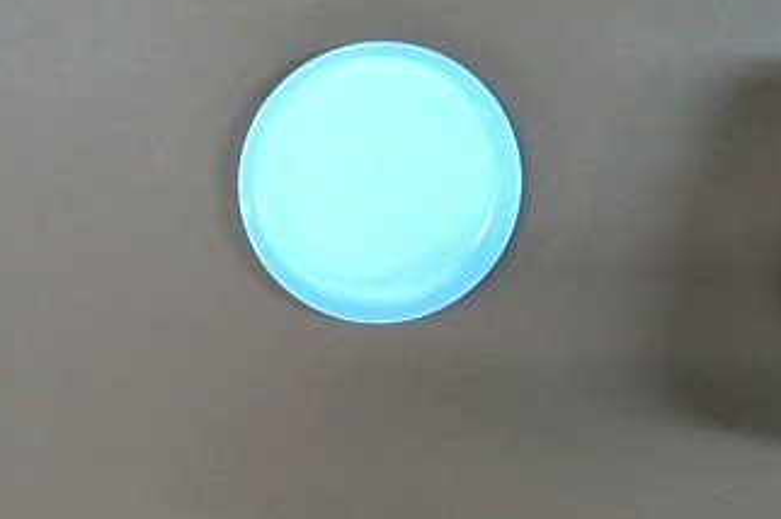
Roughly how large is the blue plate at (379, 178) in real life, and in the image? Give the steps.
Actual size ~ 18.5 cm
Opposite edges: (238, 181), (520, 181)
Apparent size = 520 - 238 = 282 px
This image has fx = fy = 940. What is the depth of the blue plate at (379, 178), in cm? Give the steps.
Depth = focal length * actual size / apparent size = 940 * 18.5 / 282 = 61.7 cm
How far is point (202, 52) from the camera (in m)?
0.628
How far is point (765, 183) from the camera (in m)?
0.629
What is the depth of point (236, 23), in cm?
62.5
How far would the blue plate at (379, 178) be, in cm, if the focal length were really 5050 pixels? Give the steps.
Depth = focal length * actual size / apparent size = 5050 * 18.5 / 282 = 331.3 cm
